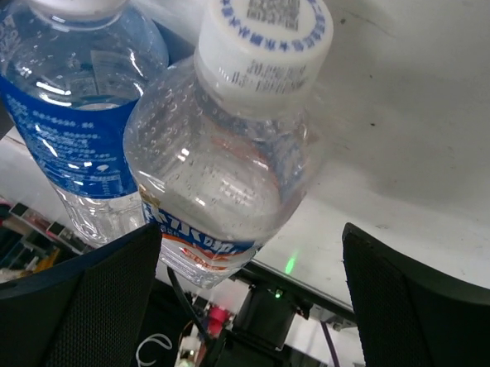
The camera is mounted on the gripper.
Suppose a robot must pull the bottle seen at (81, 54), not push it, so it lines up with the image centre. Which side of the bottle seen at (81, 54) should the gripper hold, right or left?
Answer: Right
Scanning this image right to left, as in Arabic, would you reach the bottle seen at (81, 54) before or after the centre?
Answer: After
